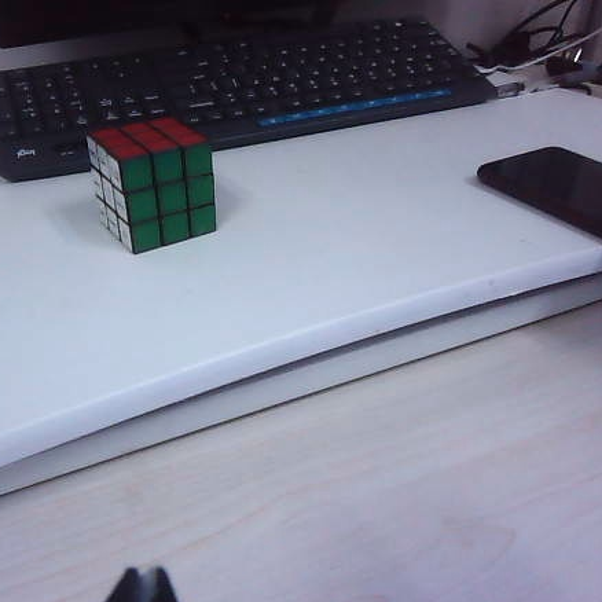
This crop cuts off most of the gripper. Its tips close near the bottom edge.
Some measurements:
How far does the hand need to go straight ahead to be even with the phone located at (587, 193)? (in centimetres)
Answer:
31.1 cm
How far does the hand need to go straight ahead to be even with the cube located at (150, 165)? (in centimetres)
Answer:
28.4 cm
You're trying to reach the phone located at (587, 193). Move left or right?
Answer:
right
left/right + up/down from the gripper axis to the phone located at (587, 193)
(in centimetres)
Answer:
right: 23.5 cm, down: 3.1 cm
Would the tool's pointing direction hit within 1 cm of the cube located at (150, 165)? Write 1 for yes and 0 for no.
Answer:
0
